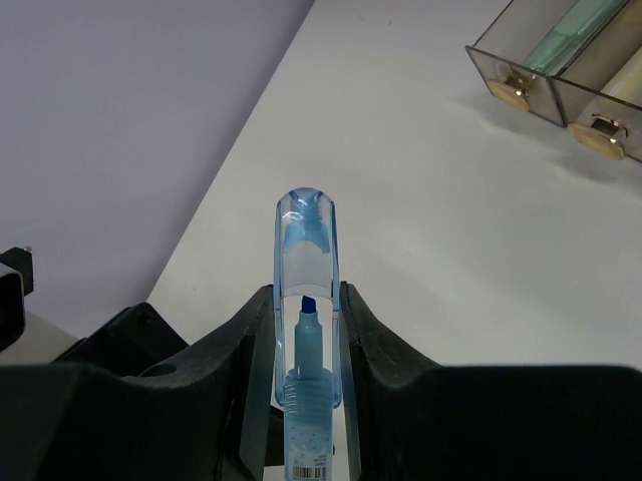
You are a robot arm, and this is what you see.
Straight-line distance, the surface at (446, 238) to the surface at (57, 227): 20 inches.
Measured from the camera, the surface at (271, 134) is 22 inches away.
The surface at (577, 118) is at a depth of 11 inches.
The z-distance from the camera to the surface at (298, 18) is 24 inches.
